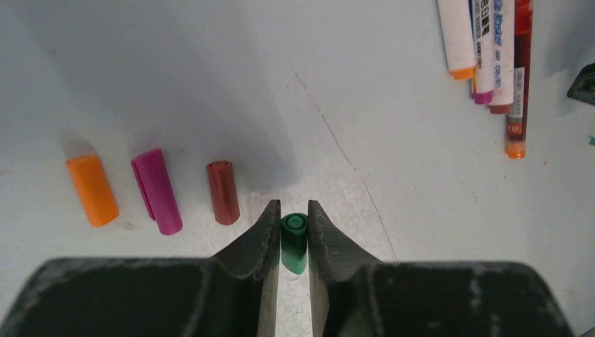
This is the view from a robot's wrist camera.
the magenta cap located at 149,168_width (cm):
1.4
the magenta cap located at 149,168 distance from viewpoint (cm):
13.2
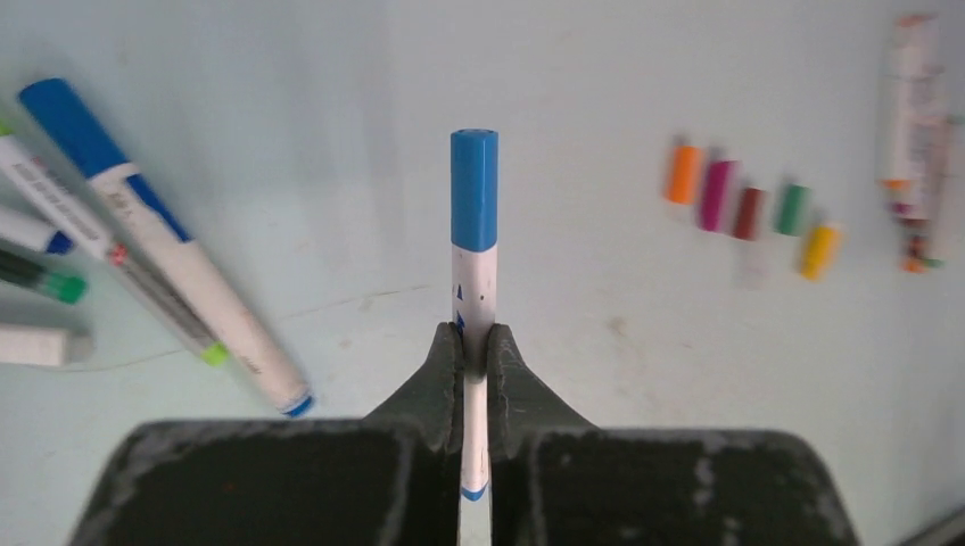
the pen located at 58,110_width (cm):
1.4
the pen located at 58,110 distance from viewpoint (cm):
15.6
